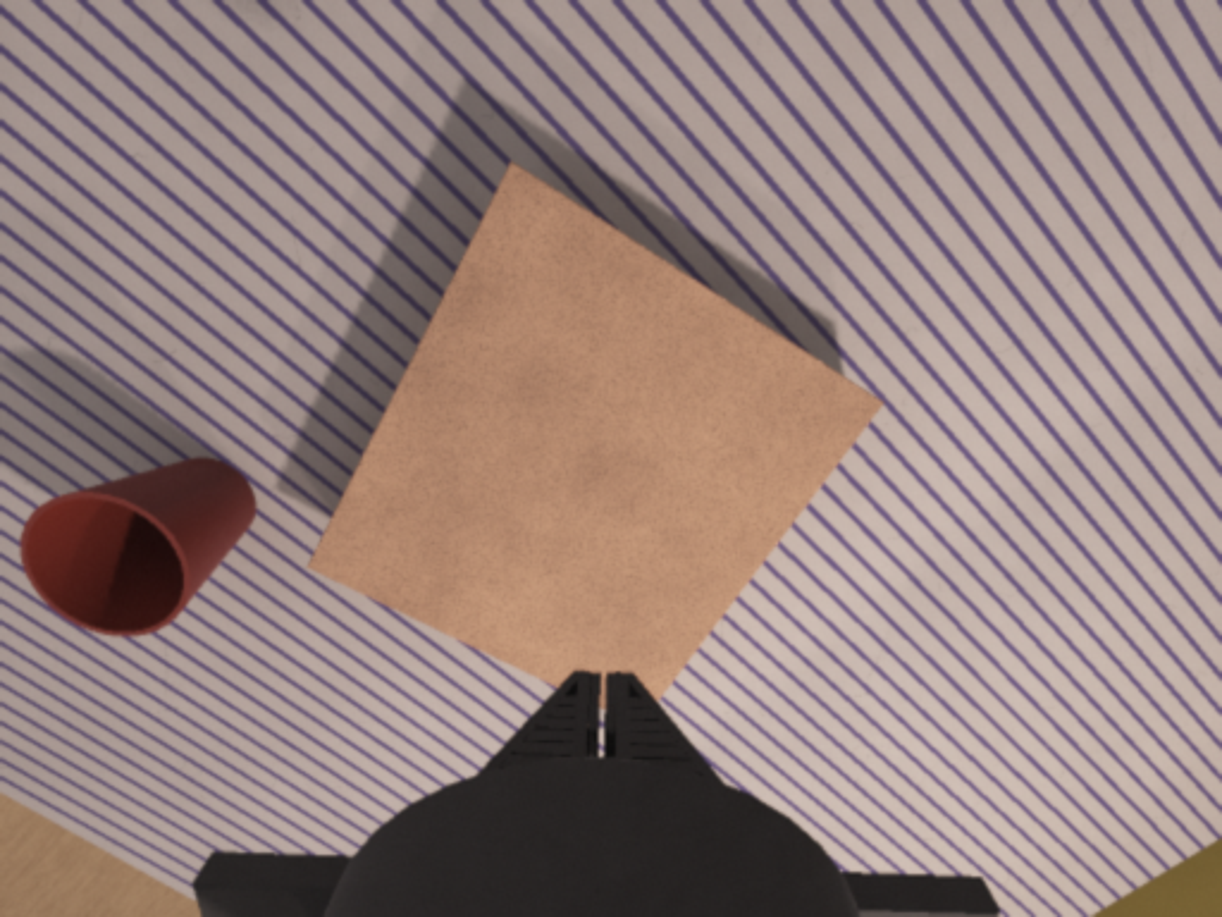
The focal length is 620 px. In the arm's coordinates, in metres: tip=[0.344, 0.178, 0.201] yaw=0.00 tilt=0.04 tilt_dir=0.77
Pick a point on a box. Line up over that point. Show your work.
Box: at (585, 452)
Where the gripper would land: (600, 446)
Offset right in the image ≈ -0.008 m
Offset up in the image ≈ -0.004 m
Image right, in the arm's axes = (cos(yaw), sin(yaw)) = (cos(0.00), sin(0.00)) = (1.000, 0.000)
Image up, in the arm's axes = (-sin(yaw), cos(yaw)) = (0.000, 1.000)
Move = offset right × image right + offset up × image up = -0.008 × (1.000, 0.000) + (-0.004) × (0.000, 1.000) = (-0.008, -0.004) m
Goal = tip + move = (0.344, 0.178) + (-0.008, -0.004) = (0.336, 0.174) m
Distance to move = √((-0.008)² + (-0.004)²) = 0.009 m
Lined up before the move (within 0.02 m)? 0.009 < 0.02, so yes
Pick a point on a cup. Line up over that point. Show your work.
Cup: at (127, 555)
Where the gripper would land: (600, 446)
Offset right in the image ≈ -0.267 m
Offset up in the image ≈ -0.075 m
Image right, in the arm's axes = (cos(yaw), sin(yaw)) = (cos(0.00), sin(0.00)) = (1.000, 0.000)
Image up, in the arm's axes = (-sin(yaw), cos(yaw)) = (0.000, 1.000)
Move = offset right × image right + offset up × image up = -0.267 × (1.000, 0.000) + (-0.075) × (0.000, 1.000) = (-0.267, -0.075) m
Goal = tip + move = (0.344, 0.178) + (-0.267, -0.075) = (0.077, 0.103) m
Distance to move = √((-0.267)² + (-0.075)²) = 0.277 m
Lined up before the move (within 0.02 m)? 0.277 ≥ 0.02, so no
